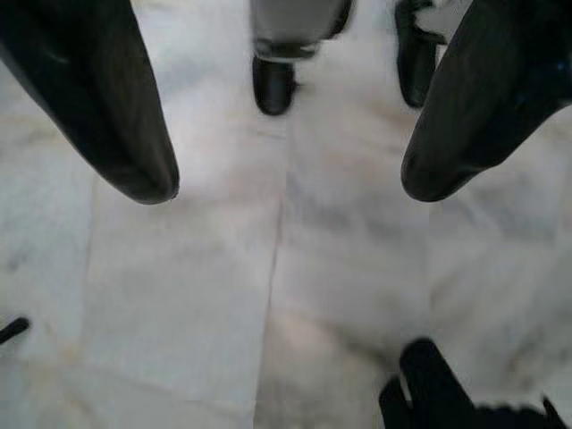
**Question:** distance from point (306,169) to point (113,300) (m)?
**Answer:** Around 0.414 meters, point to point.

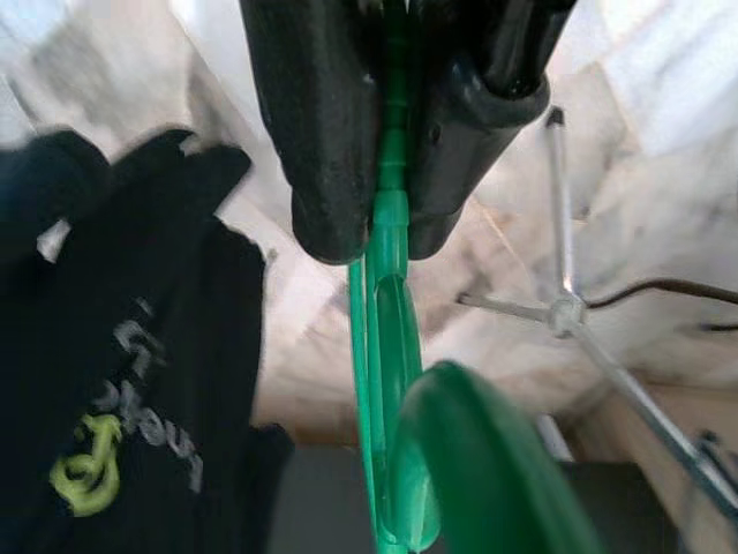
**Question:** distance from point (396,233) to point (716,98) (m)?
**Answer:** Around 1.074 meters, point to point.

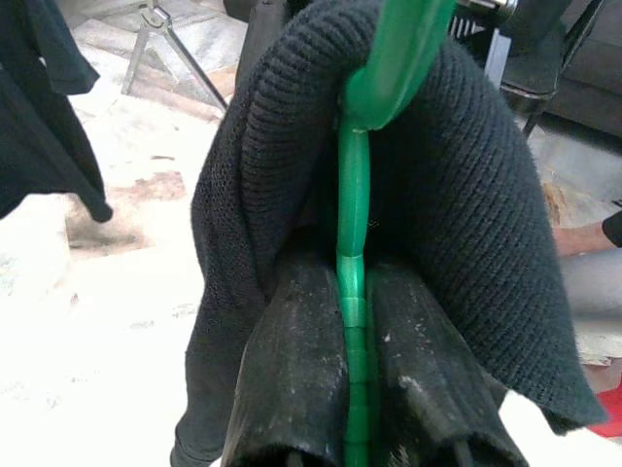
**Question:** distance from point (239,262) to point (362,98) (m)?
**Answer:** Around 0.043 meters, point to point.

